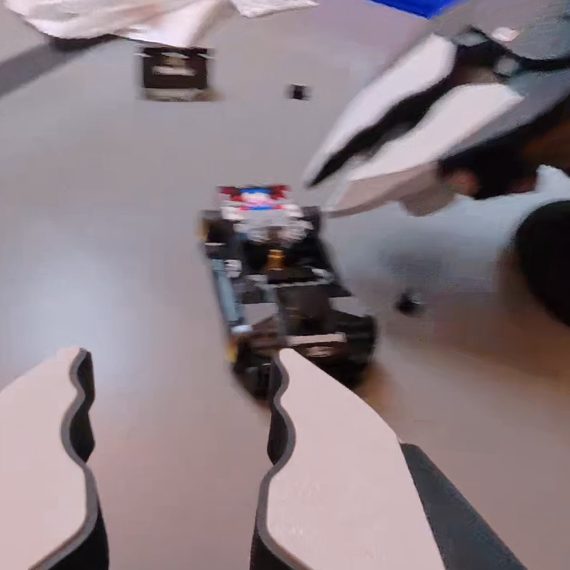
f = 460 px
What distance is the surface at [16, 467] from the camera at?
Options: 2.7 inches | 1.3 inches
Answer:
2.7 inches
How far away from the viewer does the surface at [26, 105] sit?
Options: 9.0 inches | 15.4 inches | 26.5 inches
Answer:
15.4 inches
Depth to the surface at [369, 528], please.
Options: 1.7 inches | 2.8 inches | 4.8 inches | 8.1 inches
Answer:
2.8 inches
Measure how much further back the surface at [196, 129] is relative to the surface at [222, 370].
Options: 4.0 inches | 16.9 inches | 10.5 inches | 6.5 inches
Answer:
6.5 inches
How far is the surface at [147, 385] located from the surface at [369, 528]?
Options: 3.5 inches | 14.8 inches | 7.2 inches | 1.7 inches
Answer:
7.2 inches
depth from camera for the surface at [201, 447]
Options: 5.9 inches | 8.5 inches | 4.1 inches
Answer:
8.5 inches
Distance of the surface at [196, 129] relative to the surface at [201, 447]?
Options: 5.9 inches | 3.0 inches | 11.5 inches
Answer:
11.5 inches
